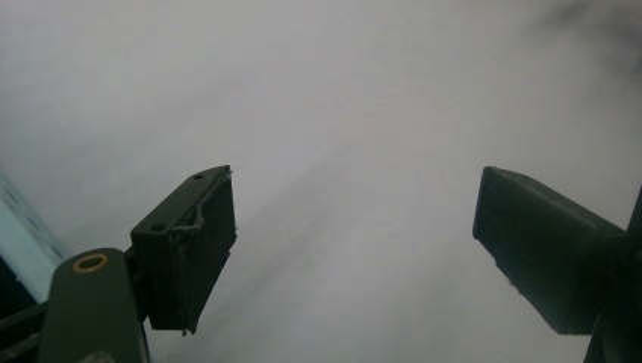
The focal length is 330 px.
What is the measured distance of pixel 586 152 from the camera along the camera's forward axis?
245mm

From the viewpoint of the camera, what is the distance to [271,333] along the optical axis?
0.485 feet

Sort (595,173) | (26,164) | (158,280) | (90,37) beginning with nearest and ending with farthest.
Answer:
(158,280), (26,164), (90,37), (595,173)

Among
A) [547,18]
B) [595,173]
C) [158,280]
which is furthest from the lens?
[547,18]

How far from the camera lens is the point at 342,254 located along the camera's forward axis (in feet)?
0.561

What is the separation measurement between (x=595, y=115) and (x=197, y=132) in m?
0.304

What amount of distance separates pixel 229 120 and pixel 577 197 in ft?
0.774

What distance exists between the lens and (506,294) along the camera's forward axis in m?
0.182

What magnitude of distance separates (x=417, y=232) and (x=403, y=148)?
0.054 metres

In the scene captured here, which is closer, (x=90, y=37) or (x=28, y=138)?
(x=28, y=138)

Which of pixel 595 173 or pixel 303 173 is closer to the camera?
pixel 303 173

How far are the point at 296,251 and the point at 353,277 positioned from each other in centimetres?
3.2

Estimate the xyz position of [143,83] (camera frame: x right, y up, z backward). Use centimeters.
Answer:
(-10.3, 5.7, -18.9)

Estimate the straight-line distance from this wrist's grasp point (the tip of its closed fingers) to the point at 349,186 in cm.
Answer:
7.7

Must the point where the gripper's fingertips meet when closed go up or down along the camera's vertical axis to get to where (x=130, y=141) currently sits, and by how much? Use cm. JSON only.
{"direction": "up", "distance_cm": 2.3}

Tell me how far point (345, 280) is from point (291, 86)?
0.123m

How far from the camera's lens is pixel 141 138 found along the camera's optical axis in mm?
174

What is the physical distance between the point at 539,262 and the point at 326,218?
0.368 ft

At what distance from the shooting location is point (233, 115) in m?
0.192

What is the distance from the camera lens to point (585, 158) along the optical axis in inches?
9.50

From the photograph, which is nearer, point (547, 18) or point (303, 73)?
point (303, 73)

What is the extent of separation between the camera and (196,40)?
0.691 feet

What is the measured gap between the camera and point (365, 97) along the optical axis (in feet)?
0.722

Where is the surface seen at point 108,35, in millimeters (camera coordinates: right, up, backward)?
(-130, 89, -199)

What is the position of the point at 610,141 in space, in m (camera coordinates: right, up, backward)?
(0.227, 0.032, -0.255)

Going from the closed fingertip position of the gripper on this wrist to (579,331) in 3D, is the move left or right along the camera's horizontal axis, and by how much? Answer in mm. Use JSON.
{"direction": "right", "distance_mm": 45}

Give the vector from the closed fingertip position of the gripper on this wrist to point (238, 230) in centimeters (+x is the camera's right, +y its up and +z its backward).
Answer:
(-5.1, -2.3, -5.3)
